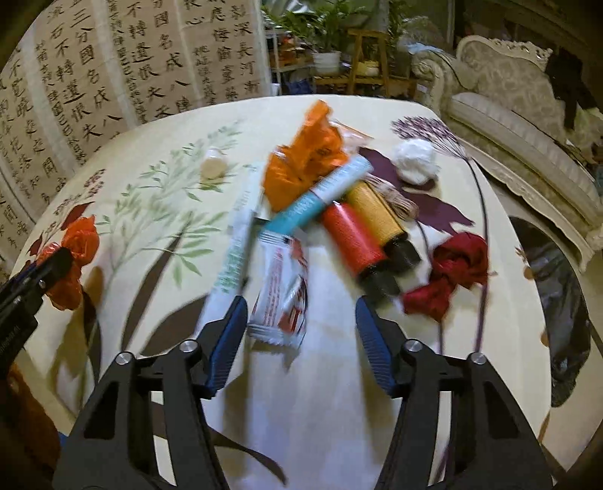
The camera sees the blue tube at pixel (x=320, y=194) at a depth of 16 cm.
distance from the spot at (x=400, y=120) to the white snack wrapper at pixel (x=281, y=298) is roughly 31 cm
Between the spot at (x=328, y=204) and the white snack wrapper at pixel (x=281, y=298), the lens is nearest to the white snack wrapper at pixel (x=281, y=298).
